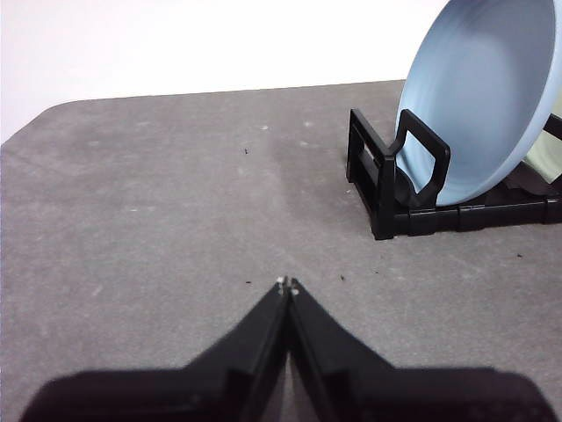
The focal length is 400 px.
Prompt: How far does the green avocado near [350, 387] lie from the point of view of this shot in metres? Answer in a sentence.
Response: I don't see any green avocado in this image.

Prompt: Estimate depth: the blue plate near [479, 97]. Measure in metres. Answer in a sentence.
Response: That's 0.352 meters.

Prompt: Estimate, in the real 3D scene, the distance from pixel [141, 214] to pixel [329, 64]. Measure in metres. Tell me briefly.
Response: Somewhere around 0.491 meters.

